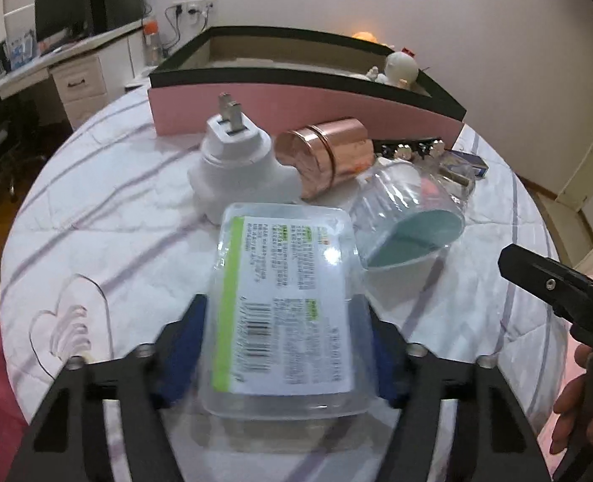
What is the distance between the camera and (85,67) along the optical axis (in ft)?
1.98

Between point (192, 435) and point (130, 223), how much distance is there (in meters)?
0.12

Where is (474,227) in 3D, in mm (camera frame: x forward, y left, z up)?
(174, -144, 9)

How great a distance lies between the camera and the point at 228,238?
0.10m

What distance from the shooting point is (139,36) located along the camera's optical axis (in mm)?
799

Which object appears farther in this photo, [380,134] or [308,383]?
[380,134]

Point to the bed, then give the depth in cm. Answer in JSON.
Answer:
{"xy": [116, 216], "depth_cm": 13.4}

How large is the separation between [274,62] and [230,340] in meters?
0.38

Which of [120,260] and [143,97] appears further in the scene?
[143,97]

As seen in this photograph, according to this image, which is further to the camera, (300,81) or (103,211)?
(300,81)

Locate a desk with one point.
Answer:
(53,64)

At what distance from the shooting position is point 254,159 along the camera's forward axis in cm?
12.2

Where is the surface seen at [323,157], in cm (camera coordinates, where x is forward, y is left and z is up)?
(14.0, -1.6, 4.7)

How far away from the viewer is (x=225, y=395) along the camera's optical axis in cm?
7.0

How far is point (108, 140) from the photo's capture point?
0.579ft

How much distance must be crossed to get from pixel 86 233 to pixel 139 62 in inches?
53.02

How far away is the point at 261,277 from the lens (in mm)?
94

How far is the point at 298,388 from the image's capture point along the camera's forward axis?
0.07 meters

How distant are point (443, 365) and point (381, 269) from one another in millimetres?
75
